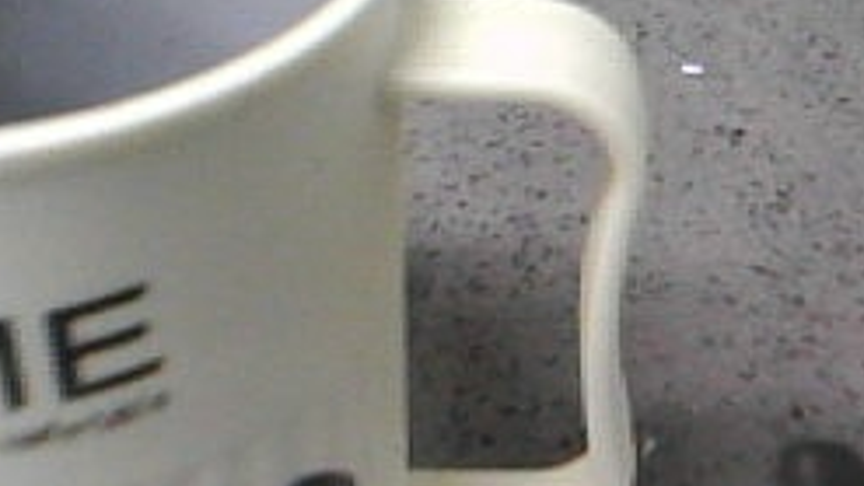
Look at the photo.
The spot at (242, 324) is 7cm above the countertop.
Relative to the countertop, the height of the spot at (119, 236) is 9cm.
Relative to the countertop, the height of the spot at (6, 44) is 6cm.
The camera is 18cm above the countertop.
